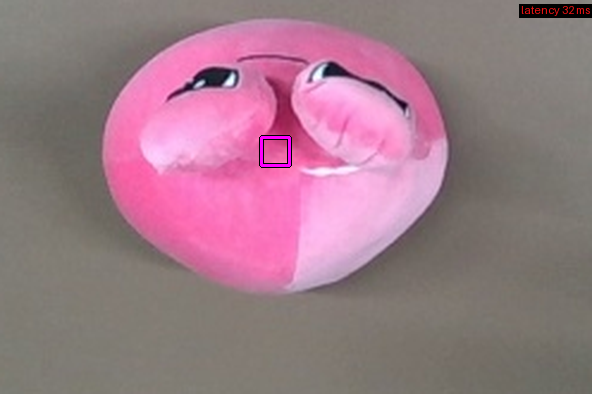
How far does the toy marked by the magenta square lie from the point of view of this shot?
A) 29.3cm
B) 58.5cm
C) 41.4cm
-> C
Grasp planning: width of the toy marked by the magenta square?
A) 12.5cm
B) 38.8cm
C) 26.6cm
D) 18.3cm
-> D
